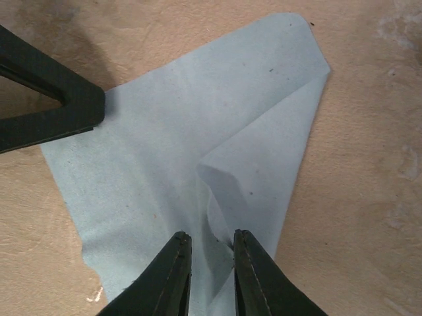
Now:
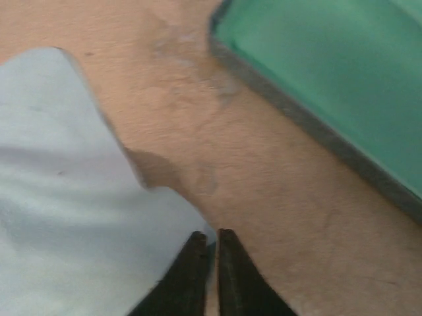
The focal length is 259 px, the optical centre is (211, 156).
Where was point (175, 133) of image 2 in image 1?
[384, 113]
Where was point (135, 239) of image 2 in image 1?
[334, 205]
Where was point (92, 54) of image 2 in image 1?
[314, 24]
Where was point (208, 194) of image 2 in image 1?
[407, 176]
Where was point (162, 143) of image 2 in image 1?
[370, 120]
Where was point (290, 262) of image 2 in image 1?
out of view
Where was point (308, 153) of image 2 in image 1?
out of view
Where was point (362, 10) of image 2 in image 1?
out of view
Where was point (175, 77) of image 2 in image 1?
[393, 57]
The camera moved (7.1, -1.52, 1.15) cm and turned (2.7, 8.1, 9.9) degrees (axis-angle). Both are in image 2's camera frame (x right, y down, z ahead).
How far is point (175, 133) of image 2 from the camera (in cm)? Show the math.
Match in image 1: (384, 113)
Lens distortion: small
Corrected for the turn = (384, 113) rotated by (-2.7, -8.1, -9.9) degrees = (326, 105)
Disparity in x = 326 - 175 = 151 px
Pixels from centre = 326 - 211 = 115 px
Depth = (focal length * move right - pixels from centre * move ahead) / disparity = (259 * 7.1 - 115 * 1.15) / 151 = (1838.9 - 132.25) / 151 = 1706.65 / 151 = 11.3 cm
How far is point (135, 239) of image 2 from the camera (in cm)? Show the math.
Match in image 1: (334, 205)
Lens distortion: small
Corrected for the turn = (334, 205) rotated by (-2.7, -8.1, -9.9) degrees = (300, 197)
Disparity in x = 300 - 135 = 165 px
Pixels from centre = 300 - 211 = 89 px
Depth = (focal length * move right - pixels from centre * move ahead) / disparity = (259 * 7.1 - 89 * 1.15) / 165 = (1838.9 - 102.35) / 165 = 1736.55 / 165 = 10.5 cm
